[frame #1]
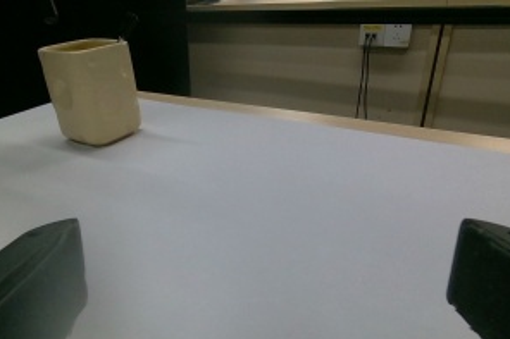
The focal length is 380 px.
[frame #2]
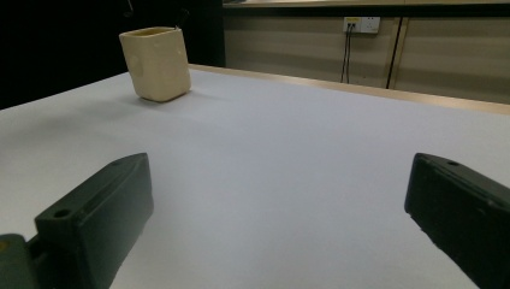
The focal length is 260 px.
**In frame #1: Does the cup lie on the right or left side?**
left

